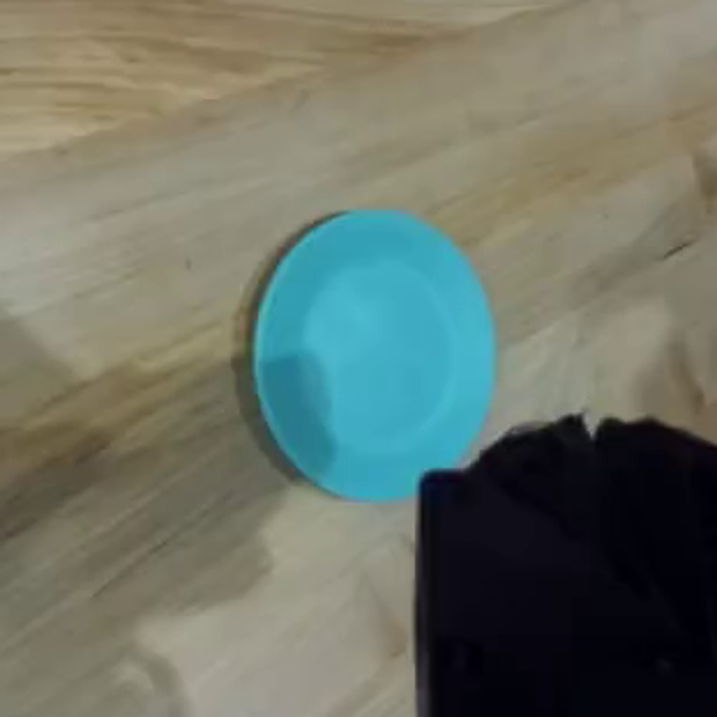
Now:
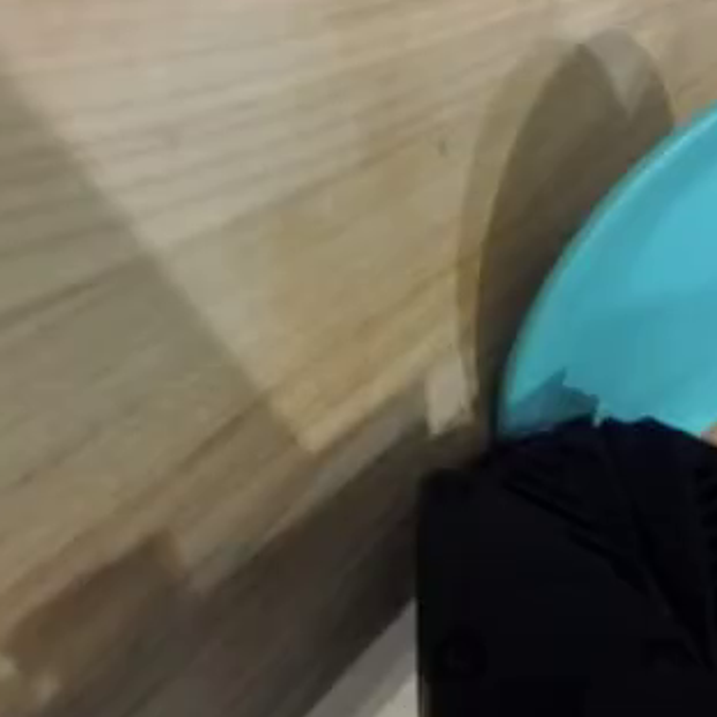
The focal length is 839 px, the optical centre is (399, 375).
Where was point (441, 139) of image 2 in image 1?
[183, 259]
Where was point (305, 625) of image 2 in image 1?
[133, 513]
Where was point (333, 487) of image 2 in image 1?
[139, 437]
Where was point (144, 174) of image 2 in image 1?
out of view
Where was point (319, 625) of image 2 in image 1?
[145, 516]
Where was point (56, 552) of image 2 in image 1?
out of view
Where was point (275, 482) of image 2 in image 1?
[94, 429]
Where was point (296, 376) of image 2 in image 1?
[98, 376]
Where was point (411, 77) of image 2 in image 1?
[151, 232]
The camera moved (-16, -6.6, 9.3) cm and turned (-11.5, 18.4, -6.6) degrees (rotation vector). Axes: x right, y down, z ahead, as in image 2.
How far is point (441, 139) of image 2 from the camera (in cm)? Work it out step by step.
In image 1: (183, 259)
Lens distortion: small
With the camera's turn undone = (183, 259) rotated by (11.5, -18.4, 6.6) degrees = (-136, -2)
Shift in x = -136 - 441 = -577 px
Pixels from centre = -136 - 399 = -535 px
Depth = (focal length · move right - pixels from centre · move ahead) / shift = (839 · (-16) - (-535) · 9.3) / (-577) = (-13424 - (-4975.5)) / (-577) = -8448.5 / (-577) = 14.6 cm
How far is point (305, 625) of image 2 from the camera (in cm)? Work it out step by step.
In image 1: (133, 513)
Lens distortion: small
With the camera's turn undone = (133, 513) rotated by (11.5, -18.4, 6.6) degrees = (-213, 297)
Shift in x = -213 - 305 = -518 px
Pixels from centre = -213 - 399 = -612 px
Depth = (focal length · move right - pixels from centre · move ahead) / shift = (839 · (-16) - (-612) · 9.3) / (-518) = (-13424 - (-5691.6)) / (-518) = -7732.4 / (-518) = 14.9 cm
